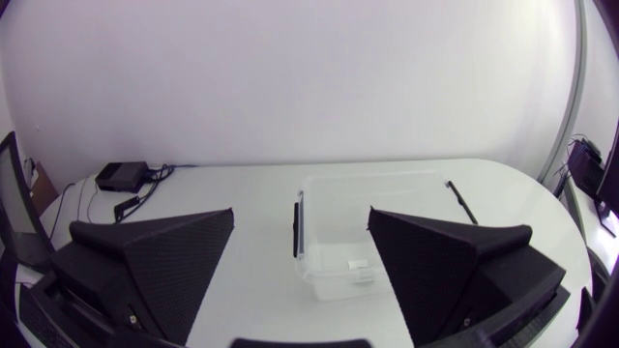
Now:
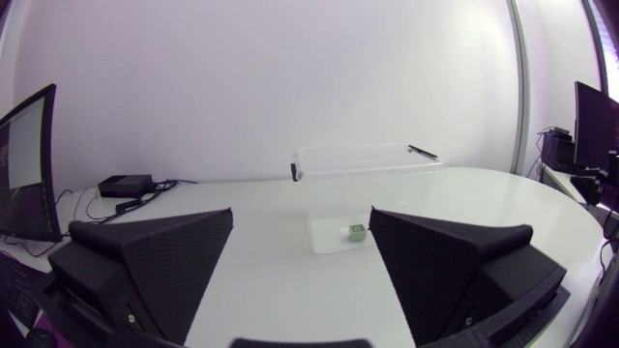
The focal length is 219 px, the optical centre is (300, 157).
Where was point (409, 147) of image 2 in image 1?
[448, 183]
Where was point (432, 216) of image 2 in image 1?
hidden
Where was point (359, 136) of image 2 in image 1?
[386, 121]
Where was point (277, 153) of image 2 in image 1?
[284, 137]
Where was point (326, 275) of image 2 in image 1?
[323, 330]
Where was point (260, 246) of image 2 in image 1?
[260, 283]
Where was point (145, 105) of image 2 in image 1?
[127, 88]
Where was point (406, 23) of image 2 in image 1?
out of view
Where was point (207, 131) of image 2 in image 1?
[200, 114]
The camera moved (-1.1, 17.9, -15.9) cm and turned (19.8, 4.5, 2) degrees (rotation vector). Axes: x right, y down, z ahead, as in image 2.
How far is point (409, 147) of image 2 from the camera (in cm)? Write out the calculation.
Same point in image 1: (448, 183)
Lens distortion: too large to triangulate
Depth ≈ 48.3 cm
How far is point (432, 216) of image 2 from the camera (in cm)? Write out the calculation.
Same point in image 1: hidden, so can't triangulate
Depth ≈ 48.7 cm
